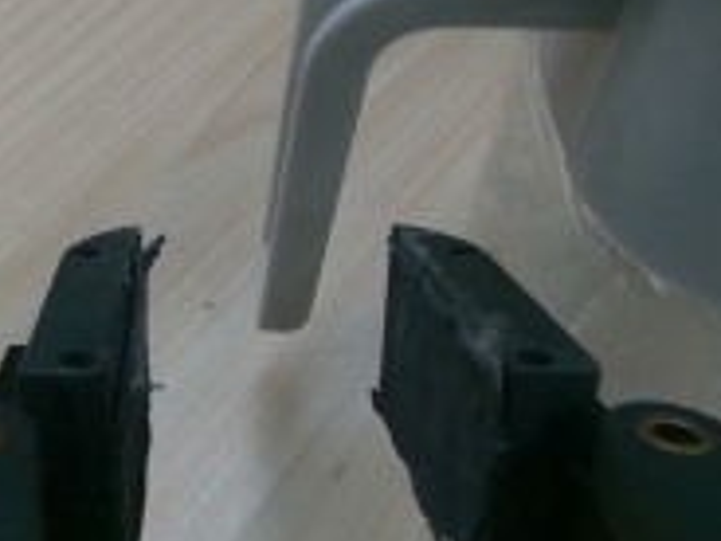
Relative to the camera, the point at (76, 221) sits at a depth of 182 mm.
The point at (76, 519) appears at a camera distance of 75 mm.
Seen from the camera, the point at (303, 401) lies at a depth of 162 mm.
